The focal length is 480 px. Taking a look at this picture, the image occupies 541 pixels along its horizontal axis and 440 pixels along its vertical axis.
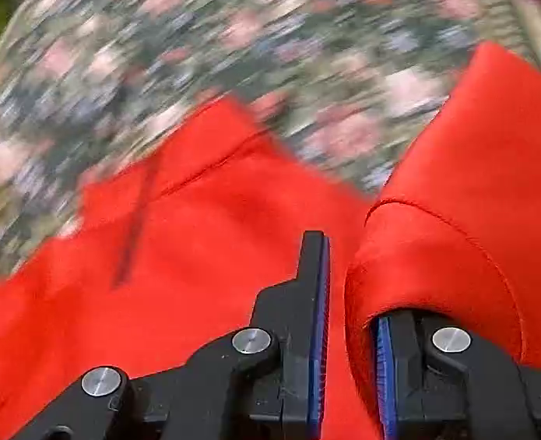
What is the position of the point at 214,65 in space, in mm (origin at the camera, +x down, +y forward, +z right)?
(-175, 529, -68)

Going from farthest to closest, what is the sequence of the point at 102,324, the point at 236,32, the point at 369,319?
the point at 236,32 > the point at 102,324 > the point at 369,319

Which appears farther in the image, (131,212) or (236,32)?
(236,32)

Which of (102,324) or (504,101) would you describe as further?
(102,324)

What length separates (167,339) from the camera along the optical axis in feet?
0.99

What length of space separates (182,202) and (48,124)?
0.31 meters

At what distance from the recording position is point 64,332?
35.2cm

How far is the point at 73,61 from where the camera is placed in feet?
1.90

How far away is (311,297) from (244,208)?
0.26 meters

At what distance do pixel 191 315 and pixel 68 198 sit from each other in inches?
13.74

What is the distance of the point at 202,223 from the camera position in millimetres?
354

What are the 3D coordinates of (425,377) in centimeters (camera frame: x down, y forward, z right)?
(2.7, 7.5, 2.5)

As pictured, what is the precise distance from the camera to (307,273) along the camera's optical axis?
102 mm

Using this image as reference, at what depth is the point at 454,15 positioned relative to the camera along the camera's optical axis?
1.514 ft

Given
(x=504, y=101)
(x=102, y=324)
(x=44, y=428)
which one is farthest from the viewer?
(x=102, y=324)

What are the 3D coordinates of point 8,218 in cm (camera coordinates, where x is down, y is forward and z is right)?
(1.3, 58.8, -35.9)

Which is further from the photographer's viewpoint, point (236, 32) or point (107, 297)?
point (236, 32)

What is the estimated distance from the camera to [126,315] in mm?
326

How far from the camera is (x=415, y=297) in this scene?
0.09 metres

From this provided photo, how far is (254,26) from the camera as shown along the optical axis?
535mm

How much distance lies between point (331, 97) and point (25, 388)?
14.83 inches

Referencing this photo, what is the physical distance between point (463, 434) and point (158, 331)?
0.27m

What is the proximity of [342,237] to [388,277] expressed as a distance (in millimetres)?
231
